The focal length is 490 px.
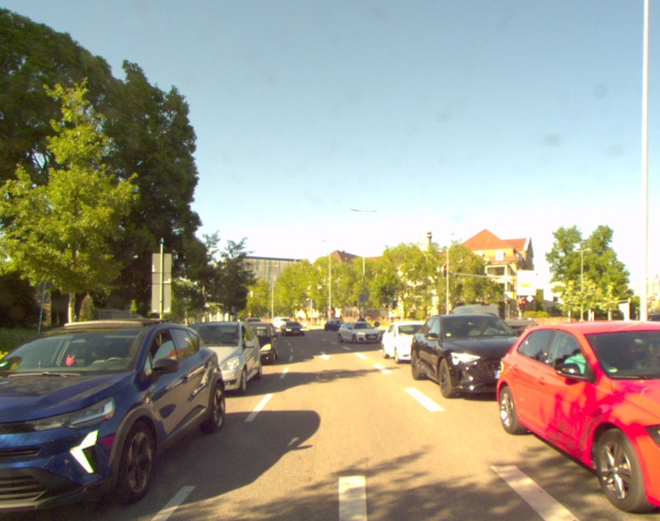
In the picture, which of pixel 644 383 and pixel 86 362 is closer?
pixel 644 383

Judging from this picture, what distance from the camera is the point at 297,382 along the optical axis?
13218mm

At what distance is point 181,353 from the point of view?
612cm

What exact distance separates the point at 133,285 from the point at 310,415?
30.1 metres

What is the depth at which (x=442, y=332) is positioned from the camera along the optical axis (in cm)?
1023

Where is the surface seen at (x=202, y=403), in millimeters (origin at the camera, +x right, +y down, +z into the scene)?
(-1605, 1836, 6142)

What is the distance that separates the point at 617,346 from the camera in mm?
4586

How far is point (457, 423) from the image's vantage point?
7.36 m

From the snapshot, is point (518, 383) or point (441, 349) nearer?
point (518, 383)

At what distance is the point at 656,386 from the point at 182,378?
203 inches

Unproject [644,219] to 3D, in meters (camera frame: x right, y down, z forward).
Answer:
(9.08, -1.12, 14.10)

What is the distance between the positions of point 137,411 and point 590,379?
175 inches

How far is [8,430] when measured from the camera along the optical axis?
3493mm

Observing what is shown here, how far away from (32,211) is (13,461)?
7526 millimetres

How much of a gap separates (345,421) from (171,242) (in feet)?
97.0

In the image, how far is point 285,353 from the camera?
945 inches

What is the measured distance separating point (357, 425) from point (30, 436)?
488 centimetres

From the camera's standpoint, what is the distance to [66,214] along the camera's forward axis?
34.0 ft

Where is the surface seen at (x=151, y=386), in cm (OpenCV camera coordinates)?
(-171, 123, 472)

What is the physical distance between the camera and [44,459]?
3403mm

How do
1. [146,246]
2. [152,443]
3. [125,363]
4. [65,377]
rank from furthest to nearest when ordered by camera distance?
1. [146,246]
2. [125,363]
3. [65,377]
4. [152,443]

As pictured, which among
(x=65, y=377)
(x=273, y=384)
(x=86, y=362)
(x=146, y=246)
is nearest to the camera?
(x=65, y=377)

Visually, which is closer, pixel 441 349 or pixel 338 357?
pixel 441 349
